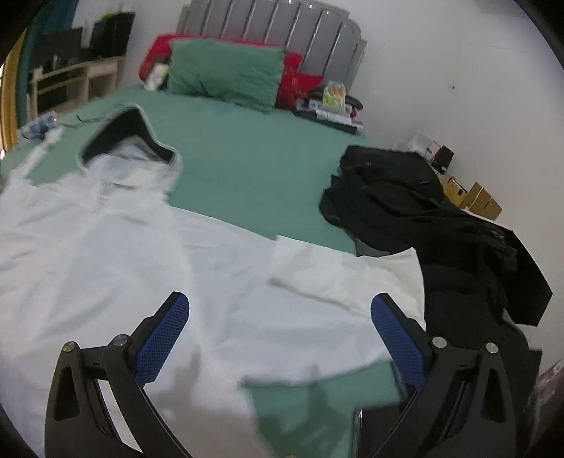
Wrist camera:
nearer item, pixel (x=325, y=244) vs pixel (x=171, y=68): Pixel (x=325, y=244)
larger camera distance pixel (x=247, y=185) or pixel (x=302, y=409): Pixel (x=247, y=185)
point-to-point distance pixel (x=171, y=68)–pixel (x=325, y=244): 114.0 centimeters
